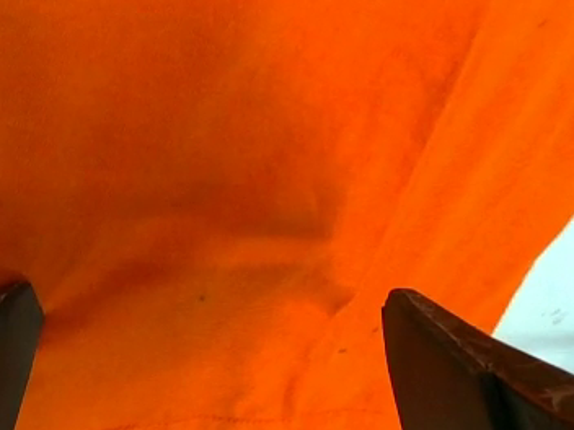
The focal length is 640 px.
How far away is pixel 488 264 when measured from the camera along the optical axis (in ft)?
0.737

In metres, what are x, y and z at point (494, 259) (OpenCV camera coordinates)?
(0.070, 0.015, 0.224)

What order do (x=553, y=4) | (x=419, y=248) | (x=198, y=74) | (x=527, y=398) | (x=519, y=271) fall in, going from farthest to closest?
(x=519, y=271)
(x=419, y=248)
(x=553, y=4)
(x=198, y=74)
(x=527, y=398)

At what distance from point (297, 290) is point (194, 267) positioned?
37 mm

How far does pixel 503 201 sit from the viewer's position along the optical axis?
208mm

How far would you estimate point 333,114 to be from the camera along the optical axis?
0.153m

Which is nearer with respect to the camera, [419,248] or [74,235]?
[74,235]

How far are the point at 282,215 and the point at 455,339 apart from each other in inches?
2.60

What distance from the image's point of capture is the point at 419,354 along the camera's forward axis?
120 mm

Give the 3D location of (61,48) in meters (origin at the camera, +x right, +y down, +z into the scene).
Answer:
(-0.041, -0.030, 0.113)

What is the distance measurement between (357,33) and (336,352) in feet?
0.372

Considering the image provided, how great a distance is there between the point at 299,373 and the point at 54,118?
127 millimetres

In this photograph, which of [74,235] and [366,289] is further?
[366,289]

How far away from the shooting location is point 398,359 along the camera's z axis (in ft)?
0.445

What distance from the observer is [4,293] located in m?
0.130

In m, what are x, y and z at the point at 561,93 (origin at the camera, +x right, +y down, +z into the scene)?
(0.078, -0.035, 0.191)

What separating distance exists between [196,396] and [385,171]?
0.089 m

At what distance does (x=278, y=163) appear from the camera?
153 mm

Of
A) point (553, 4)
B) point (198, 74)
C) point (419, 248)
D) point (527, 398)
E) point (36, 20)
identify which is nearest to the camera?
point (527, 398)

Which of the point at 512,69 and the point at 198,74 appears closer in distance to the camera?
the point at 198,74

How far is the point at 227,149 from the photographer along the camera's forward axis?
5.68 inches

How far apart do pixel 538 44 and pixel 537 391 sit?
11.5 cm

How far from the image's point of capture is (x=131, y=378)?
177 millimetres
